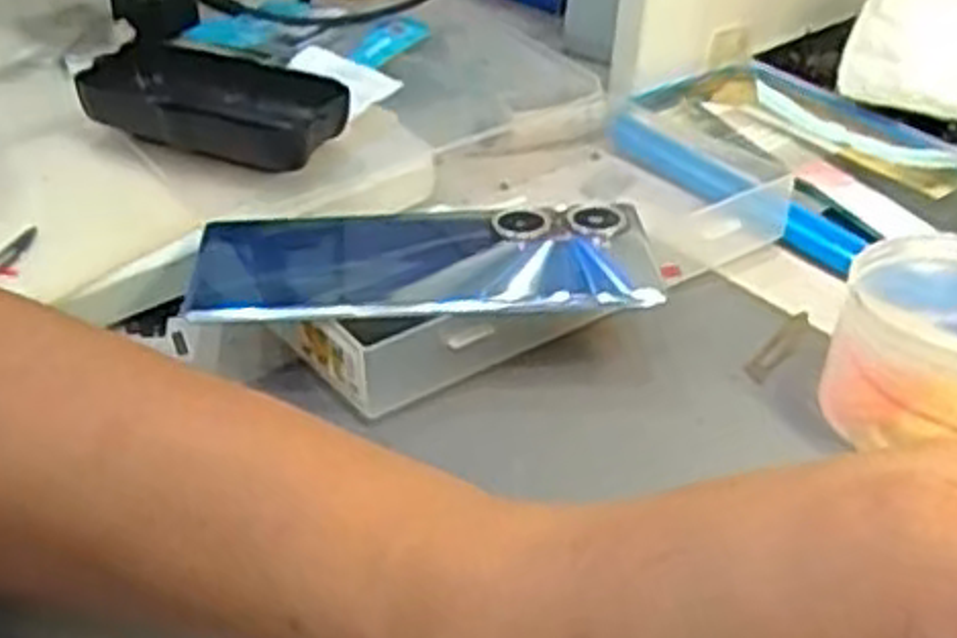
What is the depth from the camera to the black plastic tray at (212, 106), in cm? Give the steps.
Edges: (79, 72), (338, 136)
Physical size parallel to the image plane: about 11.2 cm
Apparent size = sqrt((338 - 79)^2 + (136 - 72)^2) = 267 px
Focal length: about 1150 px
Distance = focal length * physical size / apparent size = 1150 * 11.2 / 267 = 48.2 cm
